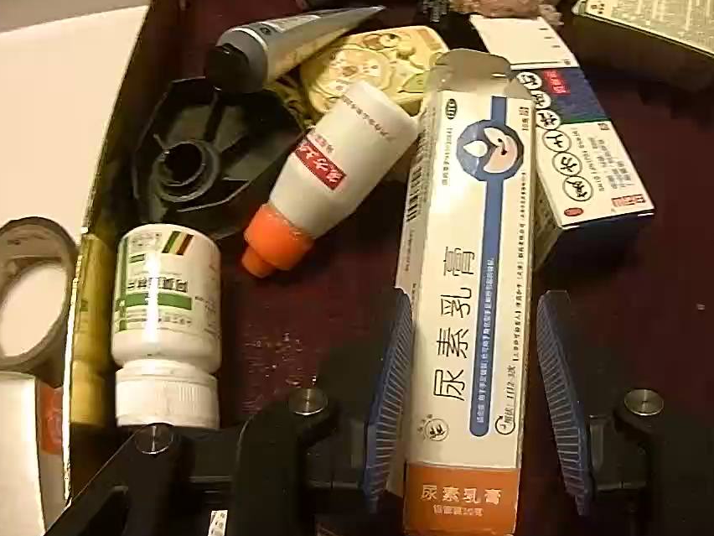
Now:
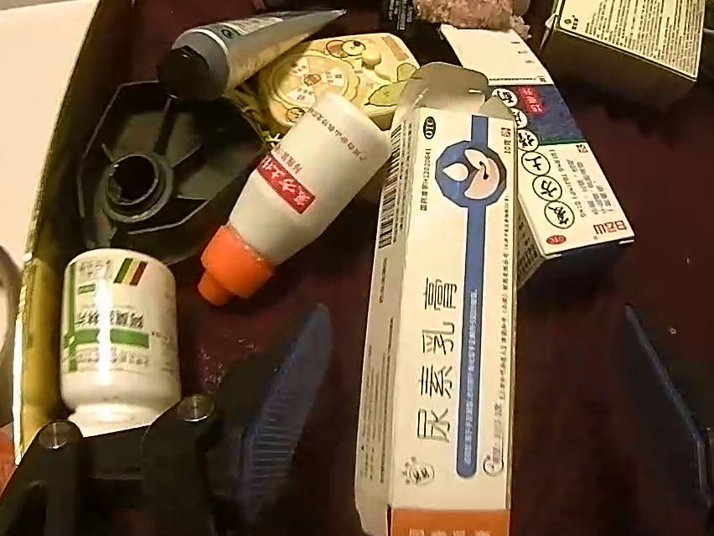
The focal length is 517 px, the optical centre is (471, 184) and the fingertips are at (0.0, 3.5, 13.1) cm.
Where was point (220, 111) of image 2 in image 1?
[264, 103]
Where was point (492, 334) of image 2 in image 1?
[507, 299]
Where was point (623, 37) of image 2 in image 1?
[649, 19]
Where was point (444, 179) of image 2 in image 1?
[464, 155]
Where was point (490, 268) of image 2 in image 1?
[507, 237]
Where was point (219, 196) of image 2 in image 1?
[260, 177]
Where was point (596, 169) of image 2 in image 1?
[617, 145]
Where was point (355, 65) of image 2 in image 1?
[390, 56]
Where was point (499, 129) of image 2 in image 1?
[517, 108]
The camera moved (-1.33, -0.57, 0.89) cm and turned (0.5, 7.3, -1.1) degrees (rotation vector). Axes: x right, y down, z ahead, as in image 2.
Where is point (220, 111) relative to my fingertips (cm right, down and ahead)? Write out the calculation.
Same point in image 1: (264, 103)
Lens distortion: too large to triangulate
Depth ≈ 15.3 cm
Right of the camera ≈ -8.1 cm
Down from the camera ≈ -2.4 cm
Offset = (right, down, depth) - fingertips = (-8.1, -2.4, 15.3) - (0.0, 3.5, 13.1) = (-8.1, -5.9, 2.2) cm
Between the fingers? no
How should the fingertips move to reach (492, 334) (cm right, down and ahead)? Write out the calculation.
Same point in image 1: (507, 299)
Lens distortion: small
With the camera's turn undone = (507, 299) rotated by (-0.5, -7.3, 1.1) degrees = (439, 304)
Parallax in x = 439 - 492 = -53 px
Pixels from centre = 439 - 471 = -32 px
Depth = (focal length · move right - pixels from centre · move ahead) / parallax = (517 · (-1.33) - (-32) · 0.89) / (-53) = (-687.61 - (-28.48)) / (-53) = -659.13 / (-53) = 12.4 cm
Right of the camera = (x - centre x) · depth / focal length = (492 - 471) · 12.4 / 517 = 0.5 cm
Down from the camera = (y - centre y) · depth / focal length = (334 - 184) · 12.4 / 517 = 3.6 cm
Offset = (right, down, depth) - fingertips = (0.5, 3.6, 12.4) - (0.0, 3.5, 13.1) = (0.5, 0.1, -0.7) cm
Between the fingers? yes
